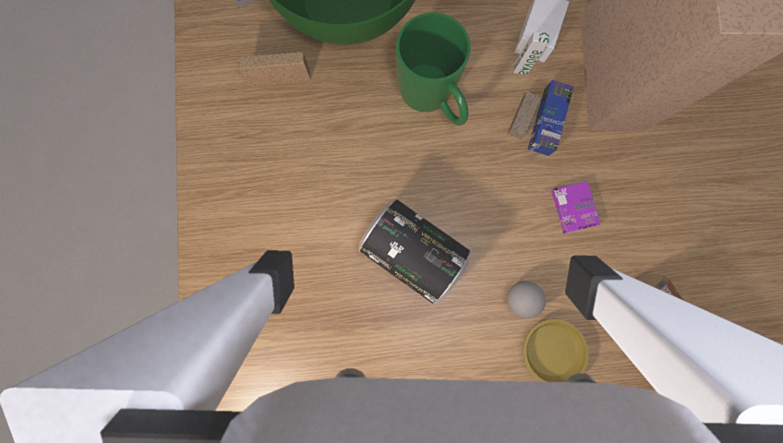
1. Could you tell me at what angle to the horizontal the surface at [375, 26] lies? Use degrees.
84
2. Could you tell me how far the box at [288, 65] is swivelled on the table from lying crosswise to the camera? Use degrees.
5
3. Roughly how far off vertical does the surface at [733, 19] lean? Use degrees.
90
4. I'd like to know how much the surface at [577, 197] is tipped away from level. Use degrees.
0
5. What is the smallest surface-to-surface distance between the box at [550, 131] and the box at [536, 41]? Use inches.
1
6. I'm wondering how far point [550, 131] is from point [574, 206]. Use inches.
4
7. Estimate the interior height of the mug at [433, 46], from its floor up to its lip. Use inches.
4
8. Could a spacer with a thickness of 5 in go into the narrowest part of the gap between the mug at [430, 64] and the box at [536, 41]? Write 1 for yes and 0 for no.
0
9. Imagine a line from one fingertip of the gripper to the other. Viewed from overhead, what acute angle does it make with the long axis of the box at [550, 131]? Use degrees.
73
